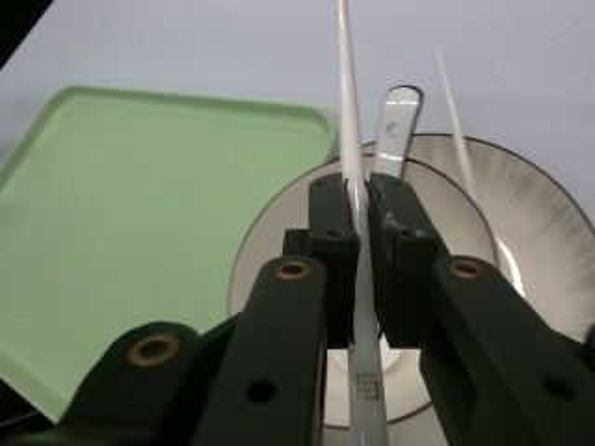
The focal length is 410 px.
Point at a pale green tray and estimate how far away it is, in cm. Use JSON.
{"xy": [127, 205], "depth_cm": 34.5}
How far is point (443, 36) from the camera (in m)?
0.296
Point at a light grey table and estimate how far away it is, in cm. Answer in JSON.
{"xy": [543, 75], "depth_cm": 25.2}
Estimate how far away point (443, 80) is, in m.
0.277
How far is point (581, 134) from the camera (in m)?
0.229
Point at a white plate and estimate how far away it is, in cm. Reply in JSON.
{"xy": [536, 223], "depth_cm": 20.4}
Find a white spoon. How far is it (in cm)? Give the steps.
Position in the image: (398, 121)
Edge pixels: (380, 125), (412, 133)
Apparent size = sqrt((412 - 380)**2 + (133 - 125)**2) = 33 px
Actual size ~ 1.5 cm
Distance from the camera = focal length * actual size / apparent size = 410 * 1.5 / 33 = 18.6 cm
